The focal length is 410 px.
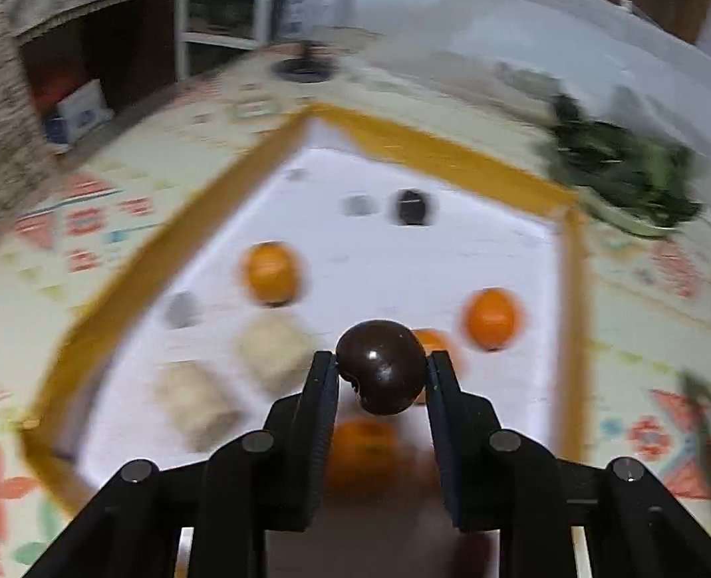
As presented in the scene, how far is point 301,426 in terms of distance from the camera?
0.089 metres

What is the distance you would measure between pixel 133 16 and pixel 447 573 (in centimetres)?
172.1

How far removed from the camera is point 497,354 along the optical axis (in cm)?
22.8

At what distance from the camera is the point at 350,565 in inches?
5.77

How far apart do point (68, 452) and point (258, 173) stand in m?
0.216

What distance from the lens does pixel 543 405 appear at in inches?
8.13

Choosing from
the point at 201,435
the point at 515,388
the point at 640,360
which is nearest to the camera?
the point at 201,435

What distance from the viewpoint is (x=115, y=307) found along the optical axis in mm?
178

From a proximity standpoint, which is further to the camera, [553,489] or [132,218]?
[132,218]

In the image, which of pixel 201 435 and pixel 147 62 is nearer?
pixel 201 435

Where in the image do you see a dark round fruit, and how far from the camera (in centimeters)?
[382,364], 12.0 centimeters

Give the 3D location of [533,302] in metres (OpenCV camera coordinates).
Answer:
(0.120, 0.010, 0.258)

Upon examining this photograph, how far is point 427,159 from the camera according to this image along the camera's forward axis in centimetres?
31.2

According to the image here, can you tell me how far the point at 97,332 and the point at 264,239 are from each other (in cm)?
12.5

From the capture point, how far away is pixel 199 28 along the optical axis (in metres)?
1.219

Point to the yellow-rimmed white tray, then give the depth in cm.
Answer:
(572, 285), 24.2 cm

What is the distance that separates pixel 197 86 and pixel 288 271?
32.0cm

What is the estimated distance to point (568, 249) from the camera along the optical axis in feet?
0.876

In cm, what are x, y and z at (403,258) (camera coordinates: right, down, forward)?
(3.1, -2.0, 26.7)
